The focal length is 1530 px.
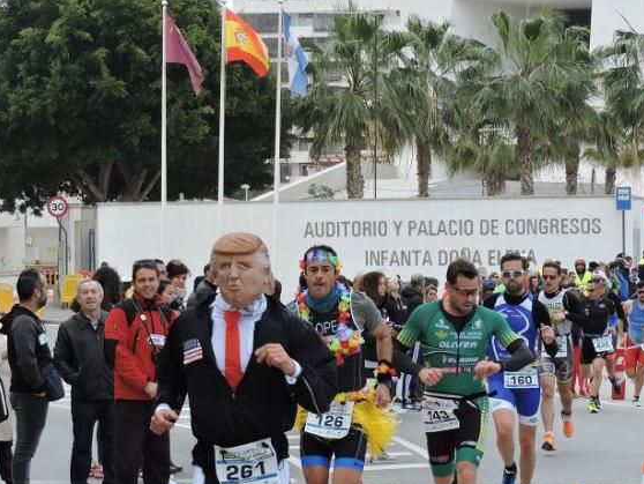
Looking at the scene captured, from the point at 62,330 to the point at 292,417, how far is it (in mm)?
6541

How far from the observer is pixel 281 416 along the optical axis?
6.24 meters

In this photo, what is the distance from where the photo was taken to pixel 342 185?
69627mm

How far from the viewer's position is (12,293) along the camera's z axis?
39639 mm

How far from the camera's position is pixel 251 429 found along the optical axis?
613 centimetres

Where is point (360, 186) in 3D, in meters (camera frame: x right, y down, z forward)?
(1.19, -1.70, 46.96)

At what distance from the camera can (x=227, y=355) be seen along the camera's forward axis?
6189 mm

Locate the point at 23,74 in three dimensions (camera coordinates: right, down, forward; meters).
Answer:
(-9.49, -5.32, 48.75)

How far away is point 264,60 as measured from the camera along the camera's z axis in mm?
35456

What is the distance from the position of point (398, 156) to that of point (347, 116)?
11.8 ft

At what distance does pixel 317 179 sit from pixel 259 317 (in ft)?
201

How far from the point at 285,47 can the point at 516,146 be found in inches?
531

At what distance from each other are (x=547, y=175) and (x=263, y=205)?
134 ft

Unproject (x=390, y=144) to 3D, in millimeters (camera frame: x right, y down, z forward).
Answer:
(2087, -2945, 46603)

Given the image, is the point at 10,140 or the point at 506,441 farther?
the point at 10,140

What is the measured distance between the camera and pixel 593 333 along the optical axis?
66.1 feet

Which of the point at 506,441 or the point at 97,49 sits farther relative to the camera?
the point at 97,49

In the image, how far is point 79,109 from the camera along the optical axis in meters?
48.4

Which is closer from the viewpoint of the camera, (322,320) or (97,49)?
(322,320)

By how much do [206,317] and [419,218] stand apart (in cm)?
3347

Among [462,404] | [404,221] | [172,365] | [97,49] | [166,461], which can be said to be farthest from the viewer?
[97,49]

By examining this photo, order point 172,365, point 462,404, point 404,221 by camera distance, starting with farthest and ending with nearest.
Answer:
point 404,221, point 462,404, point 172,365

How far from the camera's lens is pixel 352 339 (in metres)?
9.52
